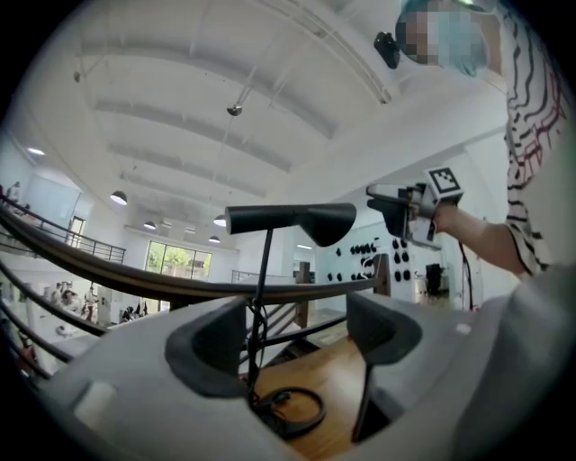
i need the depth for pixel (364, 190)
a: 3.82 metres
b: 1.80 metres
c: 0.85 metres
b
Which of pixel (394, 173) or pixel (182, 178) is the shorter distance from the camera?
a: pixel (182, 178)
b: pixel (394, 173)
b
Not the pixel distance, the real one: how far is pixel (228, 242) from pixel (244, 175)?
a: 6.67 metres
b: 10.27 metres
c: 15.82 metres
d: 4.33 metres
d
How far is pixel (264, 115) away from pixel (374, 264)?
a: 20.90 metres
b: 11.12 metres
c: 3.15 metres
d: 5.92 metres
c
I want to know how far pixel (264, 115) is from the camera.
a: 4.06 metres
b: 2.19 metres
c: 7.52 metres
d: 13.94 metres
b
What's the distance to pixel (244, 175) from the camera position?
a: 2.71 metres
b: 3.87 metres
c: 1.90 metres
d: 5.51 metres
b
Which object, pixel (228, 242) or pixel (374, 264), has more distance to the camera?
a: pixel (374, 264)
b: pixel (228, 242)
b
If you stretched a string from pixel (364, 190) straight to pixel (182, 178), how long would it be?
a: 2.14 metres
b: 1.38 metres
c: 3.33 metres
d: 5.17 metres
d
